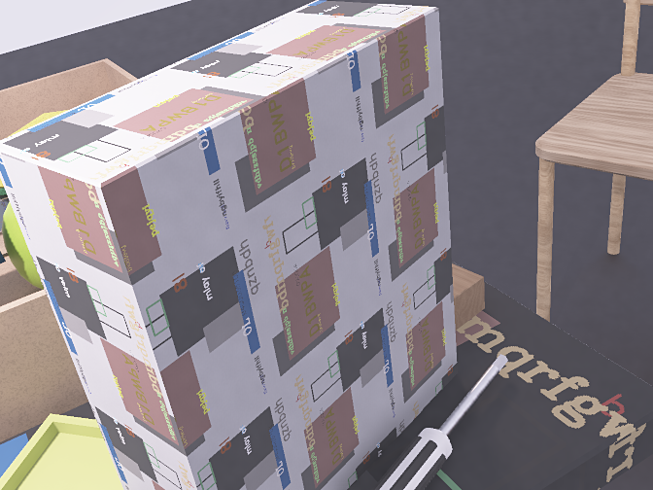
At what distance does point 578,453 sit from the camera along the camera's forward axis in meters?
0.346

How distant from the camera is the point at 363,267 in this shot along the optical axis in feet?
1.005

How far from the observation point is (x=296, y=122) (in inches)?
9.95

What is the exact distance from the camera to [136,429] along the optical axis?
0.274 m

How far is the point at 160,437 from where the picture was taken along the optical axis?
0.856 feet

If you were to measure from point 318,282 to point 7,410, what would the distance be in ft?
0.697

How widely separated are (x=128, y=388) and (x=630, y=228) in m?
1.931

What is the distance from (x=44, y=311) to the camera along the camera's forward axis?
0.381 metres

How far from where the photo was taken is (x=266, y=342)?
10.65 inches

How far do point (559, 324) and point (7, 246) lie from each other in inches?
56.38

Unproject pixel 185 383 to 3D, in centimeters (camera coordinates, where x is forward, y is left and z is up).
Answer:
(24.3, 4.6, -4.5)

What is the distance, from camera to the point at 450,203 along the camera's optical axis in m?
2.221

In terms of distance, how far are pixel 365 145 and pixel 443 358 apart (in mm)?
142

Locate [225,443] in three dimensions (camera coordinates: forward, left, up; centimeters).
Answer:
(26.7, 3.6, -7.1)

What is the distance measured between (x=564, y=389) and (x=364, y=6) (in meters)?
0.211

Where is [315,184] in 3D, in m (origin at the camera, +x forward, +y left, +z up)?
(0.269, 0.004, 0.022)

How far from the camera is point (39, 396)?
399mm
